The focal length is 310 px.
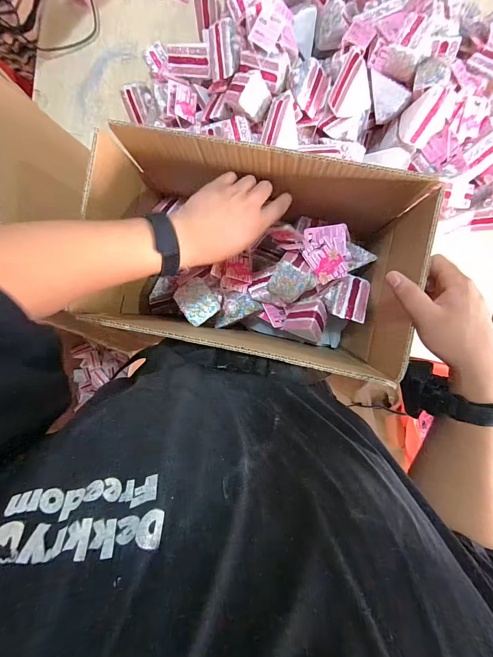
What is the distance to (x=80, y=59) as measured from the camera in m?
0.74

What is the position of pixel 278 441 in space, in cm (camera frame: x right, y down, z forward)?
(2.6, 9.0, 24.3)

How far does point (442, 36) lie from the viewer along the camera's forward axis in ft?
1.79

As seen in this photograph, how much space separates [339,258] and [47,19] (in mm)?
939

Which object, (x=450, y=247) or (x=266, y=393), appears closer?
(x=266, y=393)

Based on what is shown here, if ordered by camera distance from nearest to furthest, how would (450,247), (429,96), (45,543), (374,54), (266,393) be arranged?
(45,543)
(266,393)
(429,96)
(374,54)
(450,247)

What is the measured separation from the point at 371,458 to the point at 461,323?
16.4cm

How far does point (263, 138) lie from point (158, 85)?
251 millimetres

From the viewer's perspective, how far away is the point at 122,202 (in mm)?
419

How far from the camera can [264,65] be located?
1.826ft

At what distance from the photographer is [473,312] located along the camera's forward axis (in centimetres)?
30.6

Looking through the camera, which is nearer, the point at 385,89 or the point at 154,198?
the point at 154,198

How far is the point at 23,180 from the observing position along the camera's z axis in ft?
1.56

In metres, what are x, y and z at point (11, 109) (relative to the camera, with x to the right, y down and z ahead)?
(-0.354, -0.330, 0.460)

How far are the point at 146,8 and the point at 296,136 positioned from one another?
1.683 feet

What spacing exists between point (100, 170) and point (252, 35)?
41.8 cm

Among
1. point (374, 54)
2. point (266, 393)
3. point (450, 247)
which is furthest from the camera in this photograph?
point (450, 247)

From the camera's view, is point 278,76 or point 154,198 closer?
point 154,198

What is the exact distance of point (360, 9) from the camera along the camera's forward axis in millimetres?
610

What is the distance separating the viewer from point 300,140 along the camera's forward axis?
604 mm

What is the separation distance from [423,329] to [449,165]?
46.6 centimetres

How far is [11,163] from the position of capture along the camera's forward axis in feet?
1.49

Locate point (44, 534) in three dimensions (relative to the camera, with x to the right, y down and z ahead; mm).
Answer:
(-87, 89, 131)
